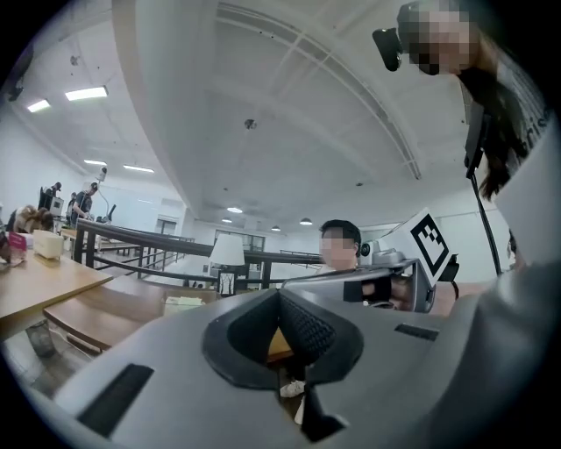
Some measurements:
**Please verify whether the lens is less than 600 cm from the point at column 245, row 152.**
Yes.

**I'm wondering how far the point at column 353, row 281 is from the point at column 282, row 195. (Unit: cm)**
I'd say 479.7 cm.

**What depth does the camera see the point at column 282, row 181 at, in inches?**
That's 161.1 in.

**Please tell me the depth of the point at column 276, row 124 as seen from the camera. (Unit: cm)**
241.2 cm, roughly.

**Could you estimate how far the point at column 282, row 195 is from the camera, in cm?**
That's 477.4 cm.

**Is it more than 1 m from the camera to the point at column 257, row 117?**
Yes.

